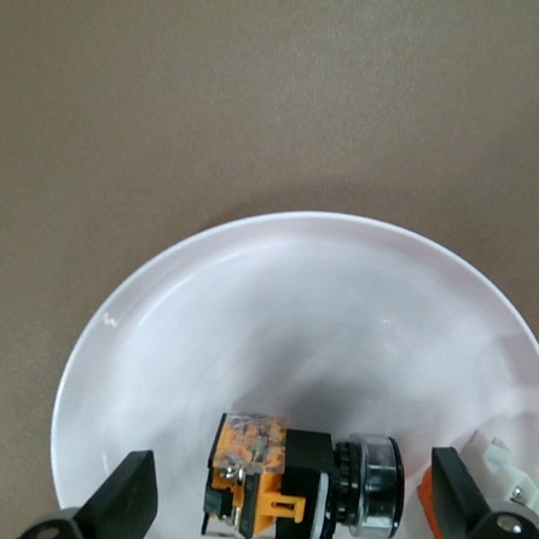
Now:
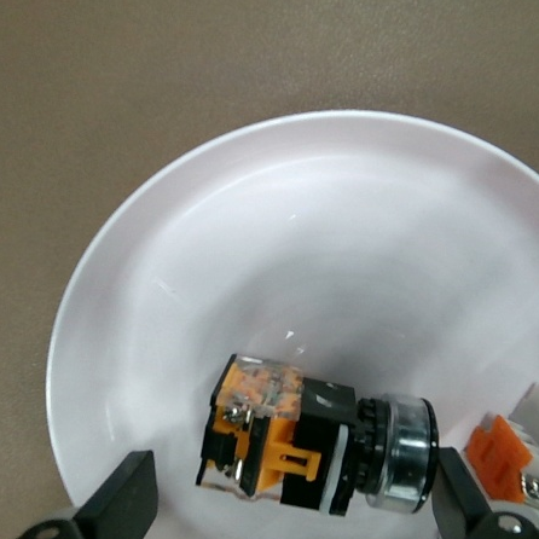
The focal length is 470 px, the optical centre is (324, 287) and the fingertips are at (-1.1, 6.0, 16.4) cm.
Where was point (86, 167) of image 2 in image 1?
[86, 246]
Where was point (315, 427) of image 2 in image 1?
[298, 477]
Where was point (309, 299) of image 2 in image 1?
[284, 358]
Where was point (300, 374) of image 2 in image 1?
[283, 426]
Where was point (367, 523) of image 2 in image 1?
out of view
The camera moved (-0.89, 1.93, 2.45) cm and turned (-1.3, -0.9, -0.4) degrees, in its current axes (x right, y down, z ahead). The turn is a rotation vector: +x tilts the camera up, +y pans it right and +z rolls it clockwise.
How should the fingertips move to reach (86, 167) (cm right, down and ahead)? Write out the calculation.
In image 1: (86, 246)
Lens distortion: small
Corrected for the turn = (86, 246) rotated by (1.3, 0.9, 0.4) degrees = (95, 234)
Shift in y = 234 − 167 = 67 px
Pixels from centre = 234 − 287 = -53 px
Depth = (focal length × move down − pixels from centre × move ahead) / shift = (470 × 1.93 − (-53) × 2.45) / 67 = (907.1 − (-129.85)) / 67 = 1036.95 / 67 = 15.5 cm
Right of the camera = (x − centre x) × depth / focal length = (86 − 324) × 15.5 / 470 = -7.8 cm
Down from the camera = (y − centre y) × depth / focal length = (167 − 287) × 15.5 / 470 = -4.0 cm
From the fingertips = (right, down, depth) − fingertips = (-7.8, -4.0, 15.5) − (-1.1, 6.0, 16.4) = (-6.7, -10.0, -0.9) cm
If I closed now, would that point be between the fingertips? no
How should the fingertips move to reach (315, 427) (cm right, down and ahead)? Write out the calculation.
In image 1: (298, 477)
Lens distortion: small
Corrected for the turn = (298, 477) rotated by (1.3, 0.9, 0.4) degrees = (304, 464)
Shift in y = 464 − 427 = 37 px
Pixels from centre = 464 − 287 = 177 px
Depth = (focal length × move down − pixels from centre × move ahead) / shift = (470 × 1.93 − 177 × 2.45) / 37 = (907.1 − 433.65) / 37 = 473.45 / 37 = 12.8 cm
Right of the camera = (x − centre x) × depth / focal length = (315 − 324) × 12.8 / 470 = -0.2 cm
Down from the camera = (y − centre y) × depth / focal length = (427 − 287) × 12.8 / 470 = 3.8 cm
From the fingertips = (right, down, depth) − fingertips = (-0.2, 3.8, 12.8) − (-1.1, 6.0, 16.4) = (0.9, -2.2, -3.6) cm
If I closed now, would that point be between the fingertips? no
